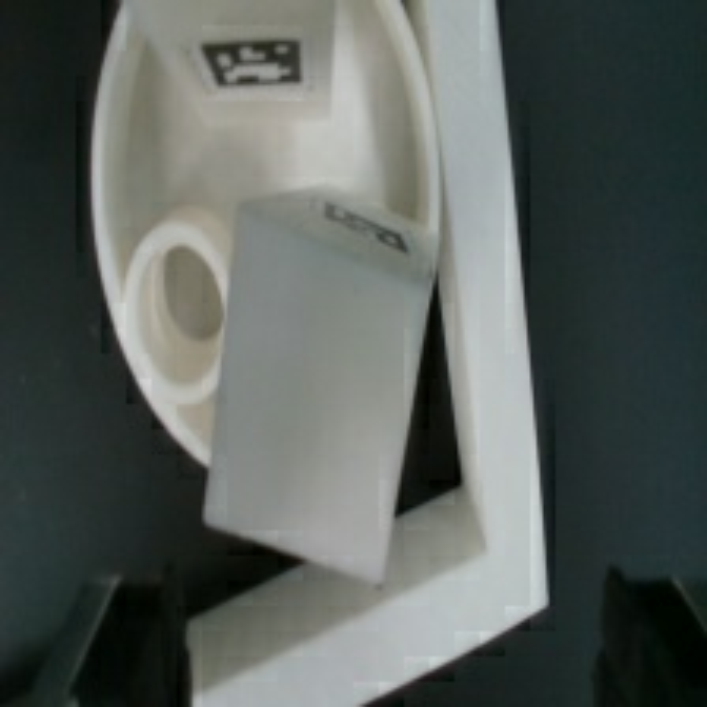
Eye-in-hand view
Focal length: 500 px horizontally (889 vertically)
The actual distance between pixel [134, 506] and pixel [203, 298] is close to 2 inches.
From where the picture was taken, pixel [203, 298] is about 7 inches away.
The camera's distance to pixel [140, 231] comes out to 6 inches.
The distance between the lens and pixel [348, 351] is 4 inches.
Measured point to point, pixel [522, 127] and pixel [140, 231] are 5 inches apart.
